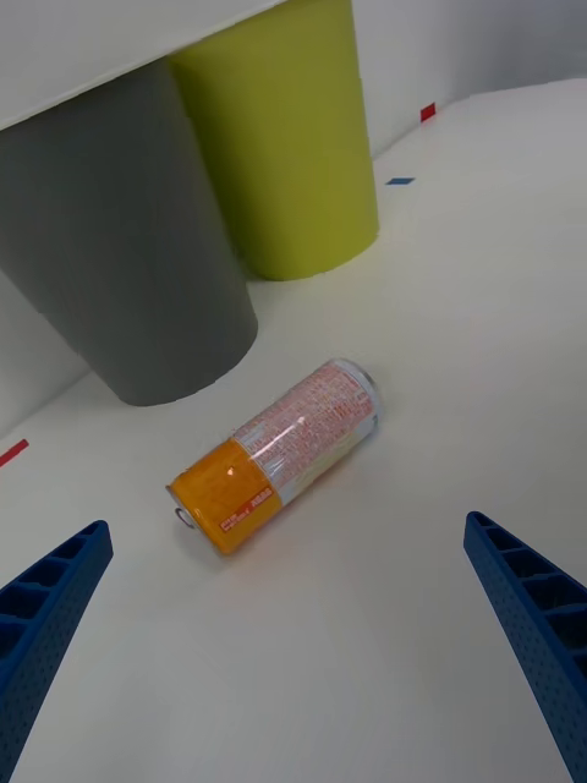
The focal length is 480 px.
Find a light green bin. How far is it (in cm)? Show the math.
Pixel: (286, 146)
Opposite edges: (255, 17), (341, 264)
Size in the image = sqrt((341 - 255)^2 + (264 - 17)^2) = 262 px
True size ≈ 22.5 cm
Distance = focal length * true size / size in the image = 480 * 22.5 / 262 = 41.2 cm
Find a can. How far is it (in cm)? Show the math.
Pixel: (276, 455)
Opposite edges: (191, 527), (368, 375)
Size in the image = sqrt((368 - 191)^2 + (527 - 375)^2) = 233 px
True size ≈ 13.4 cm
Distance = focal length * true size / size in the image = 480 * 13.4 / 233 = 27.6 cm
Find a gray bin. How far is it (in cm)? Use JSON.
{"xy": [129, 246], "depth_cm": 33.3}
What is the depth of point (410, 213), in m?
0.55
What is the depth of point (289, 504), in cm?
29.4
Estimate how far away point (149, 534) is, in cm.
31.6
